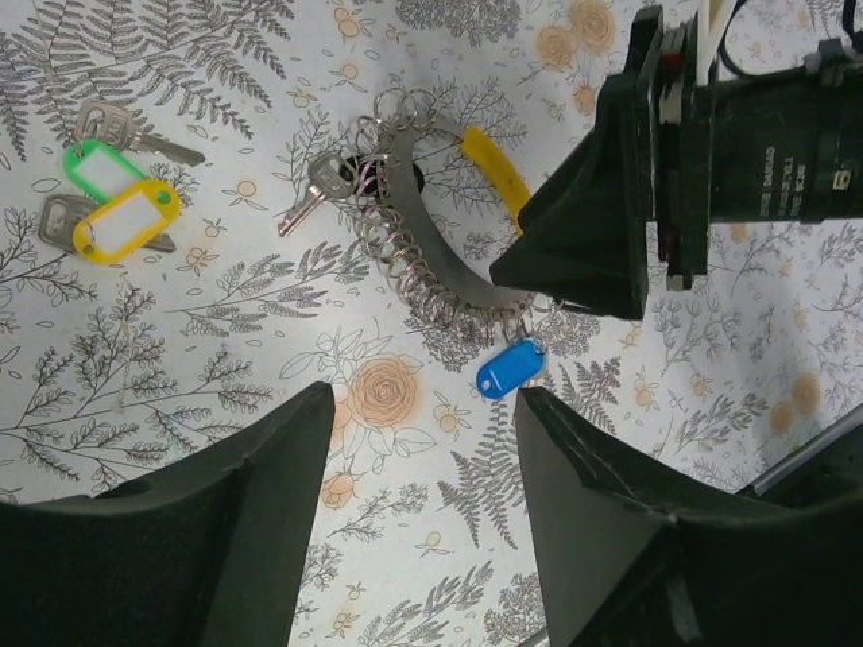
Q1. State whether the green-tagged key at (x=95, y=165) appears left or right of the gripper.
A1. left

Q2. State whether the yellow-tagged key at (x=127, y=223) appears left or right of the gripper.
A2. left

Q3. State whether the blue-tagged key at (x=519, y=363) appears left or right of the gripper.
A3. right

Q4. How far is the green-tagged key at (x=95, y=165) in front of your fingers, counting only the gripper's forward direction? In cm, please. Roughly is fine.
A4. 12 cm

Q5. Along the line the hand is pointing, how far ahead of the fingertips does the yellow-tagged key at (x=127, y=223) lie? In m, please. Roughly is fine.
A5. 0.10 m

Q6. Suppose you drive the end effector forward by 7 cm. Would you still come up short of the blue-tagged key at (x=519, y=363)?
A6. yes

